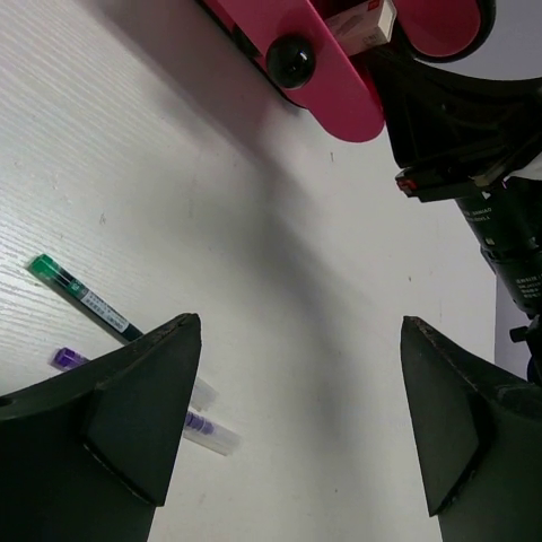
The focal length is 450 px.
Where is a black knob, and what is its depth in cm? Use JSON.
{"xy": [291, 57], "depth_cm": 25.4}
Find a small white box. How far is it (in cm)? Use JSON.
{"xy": [361, 27], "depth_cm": 28.6}
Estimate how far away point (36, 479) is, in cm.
6.5
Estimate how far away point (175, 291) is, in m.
0.29
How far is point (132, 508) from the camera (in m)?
0.10
